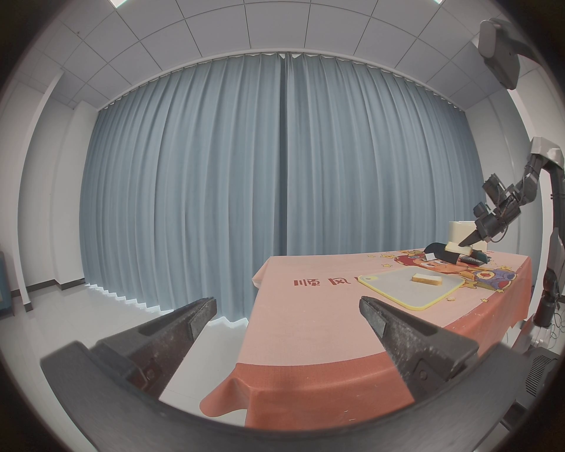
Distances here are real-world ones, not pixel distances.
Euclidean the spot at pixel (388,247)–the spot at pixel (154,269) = 88 inches
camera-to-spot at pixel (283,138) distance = 47 inches
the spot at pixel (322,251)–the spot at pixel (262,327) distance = 43 inches
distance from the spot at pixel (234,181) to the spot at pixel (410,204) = 65 inches
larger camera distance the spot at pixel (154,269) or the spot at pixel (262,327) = the spot at pixel (154,269)
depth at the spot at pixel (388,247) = 48 inches
